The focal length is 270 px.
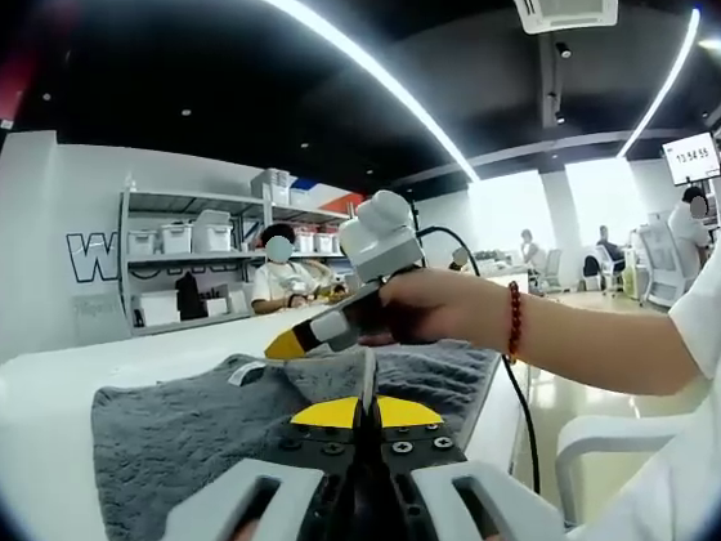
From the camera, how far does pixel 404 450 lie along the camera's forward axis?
70mm

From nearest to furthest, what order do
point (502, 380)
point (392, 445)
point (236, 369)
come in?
point (392, 445) → point (502, 380) → point (236, 369)

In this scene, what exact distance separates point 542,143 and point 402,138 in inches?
111.07

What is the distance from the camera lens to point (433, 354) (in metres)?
0.337

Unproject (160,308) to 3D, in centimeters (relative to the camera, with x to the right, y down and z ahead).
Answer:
(-172.4, 31.6, 186.8)

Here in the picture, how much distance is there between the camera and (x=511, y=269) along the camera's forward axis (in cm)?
295.2

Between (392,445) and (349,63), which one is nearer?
(392,445)

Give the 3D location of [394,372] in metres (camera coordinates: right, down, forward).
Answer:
(0.039, 0.116, 0.293)

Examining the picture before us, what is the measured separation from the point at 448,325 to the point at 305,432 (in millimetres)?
171

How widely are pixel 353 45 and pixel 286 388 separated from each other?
212.5 cm

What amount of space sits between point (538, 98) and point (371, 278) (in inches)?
166.95

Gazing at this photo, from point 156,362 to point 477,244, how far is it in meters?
5.621

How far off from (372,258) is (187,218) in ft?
9.688

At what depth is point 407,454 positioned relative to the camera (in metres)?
0.069

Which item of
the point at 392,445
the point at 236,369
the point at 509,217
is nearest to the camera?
the point at 392,445

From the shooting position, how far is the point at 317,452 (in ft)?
0.231

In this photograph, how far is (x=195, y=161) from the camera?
103.48 inches

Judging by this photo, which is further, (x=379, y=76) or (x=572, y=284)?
(x=572, y=284)

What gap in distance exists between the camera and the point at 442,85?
257.5cm

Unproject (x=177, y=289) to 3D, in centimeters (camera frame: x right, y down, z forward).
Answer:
(-179.0, 17.2, 222.2)

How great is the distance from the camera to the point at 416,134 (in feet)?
11.751

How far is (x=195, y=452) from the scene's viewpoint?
131 mm
